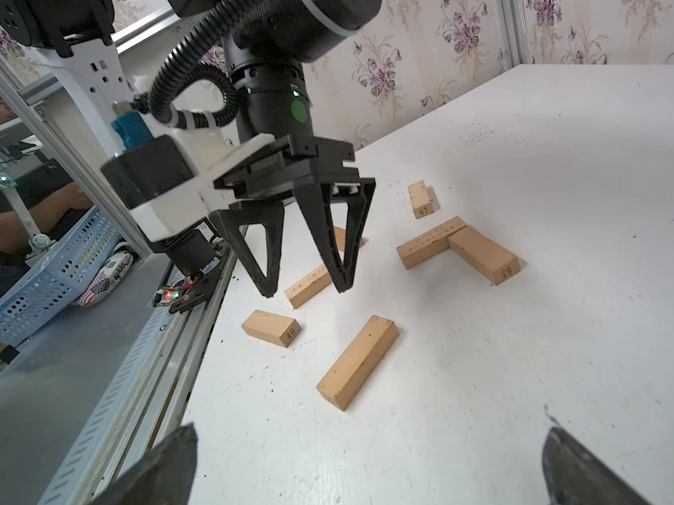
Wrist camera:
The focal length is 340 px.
Operator: 10 inches forward along the gripper axis — would that still leave it short of the block at pixel [353, 368]?
Robot: No
Operator: What side-to-side motion aligns the claw with the block at pixel [353, 368]? In inches, please.
Robot: Left: 0.3 inches
